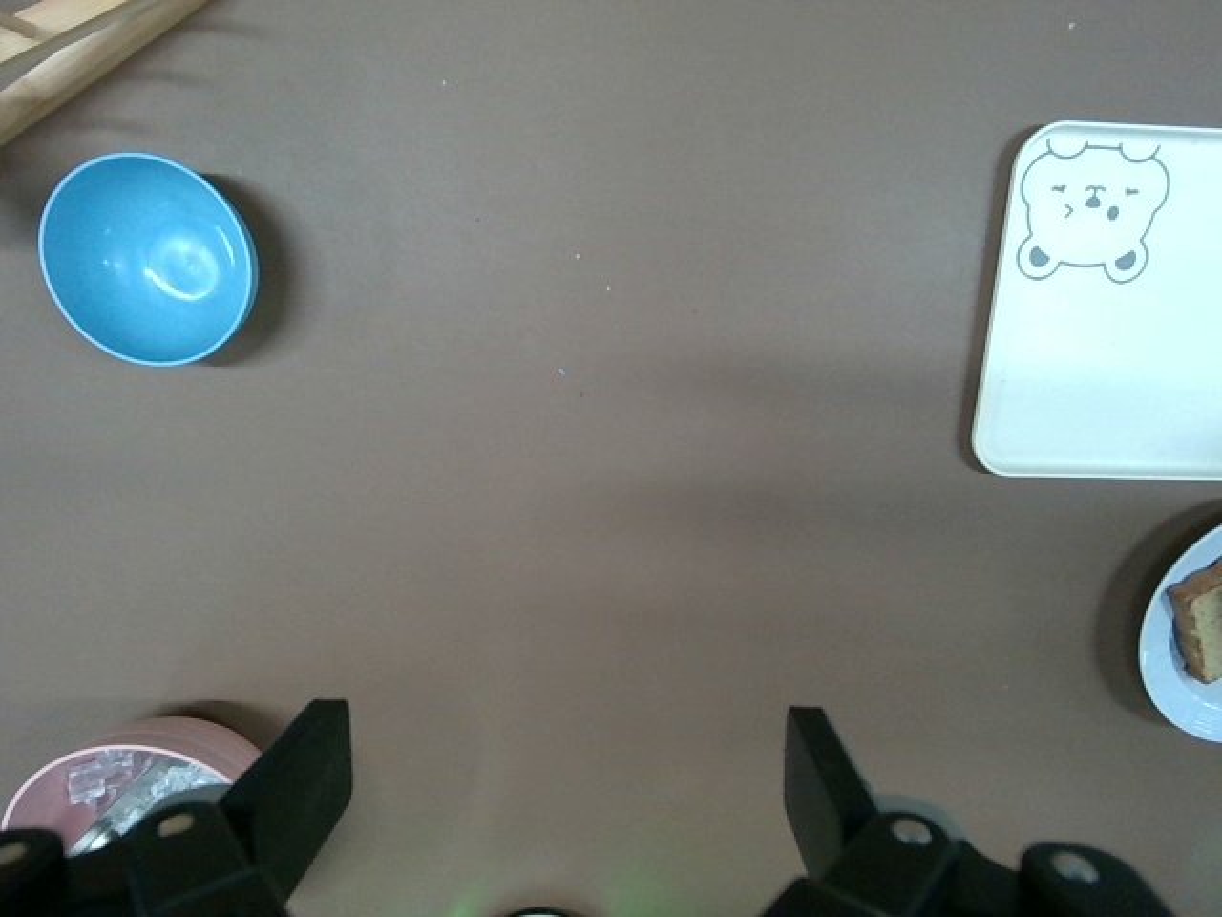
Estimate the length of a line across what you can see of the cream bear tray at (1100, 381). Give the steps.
True span ≈ 27.1 cm
Edge pixels: (1097, 477), (1102, 125)
Span in pixels = sqrt((1102 - 1097)^2 + (477 - 125)^2) = 352 px
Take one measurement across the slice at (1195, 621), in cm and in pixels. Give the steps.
True span ≈ 8.8 cm
Edge pixels: (1195, 574), (1195, 677)
Span in pixels = 677 - 574 = 103 px
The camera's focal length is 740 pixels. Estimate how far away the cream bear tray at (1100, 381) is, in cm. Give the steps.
Depth = focal length * true span / span in pixels = 740 * 27.1 / 352 = 57.0 cm
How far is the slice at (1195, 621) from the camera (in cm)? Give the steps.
Depth = focal length * true span / span in pixels = 740 * 8.8 / 103 = 63.2 cm
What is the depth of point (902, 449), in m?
0.595
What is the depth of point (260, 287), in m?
0.538
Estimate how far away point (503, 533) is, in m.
0.593
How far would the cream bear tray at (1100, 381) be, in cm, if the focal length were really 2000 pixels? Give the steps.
Depth = focal length * true span / span in pixels = 2000 * 27.1 / 352 = 154.0 cm
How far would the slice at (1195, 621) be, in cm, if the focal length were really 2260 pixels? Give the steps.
Depth = focal length * true span / span in pixels = 2260 * 8.8 / 103 = 193.1 cm
